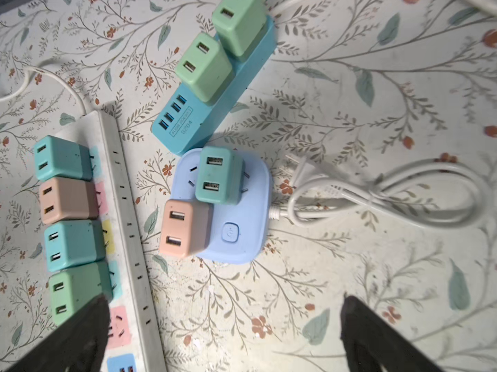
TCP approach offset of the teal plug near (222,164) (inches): 3.9
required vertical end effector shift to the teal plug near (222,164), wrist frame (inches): up by 0.6
